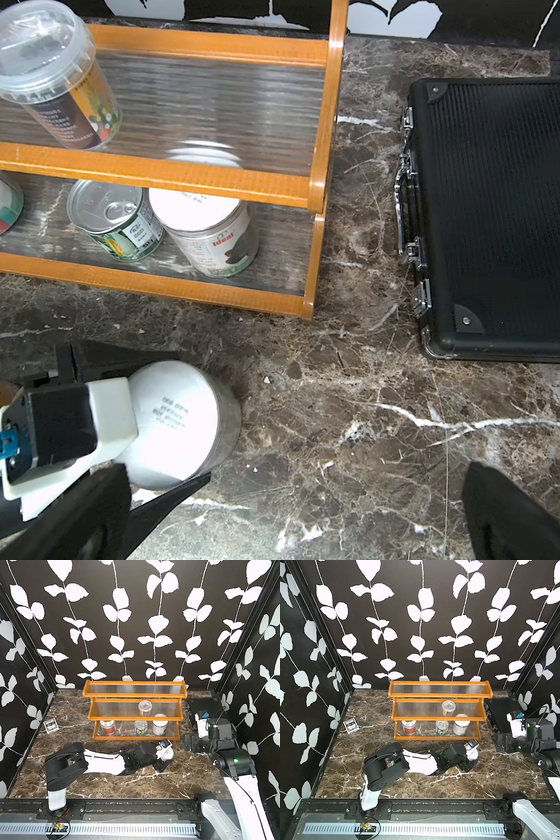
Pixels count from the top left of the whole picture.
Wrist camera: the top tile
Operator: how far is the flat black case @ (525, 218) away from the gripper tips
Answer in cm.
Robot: approx. 35.1 centimeters
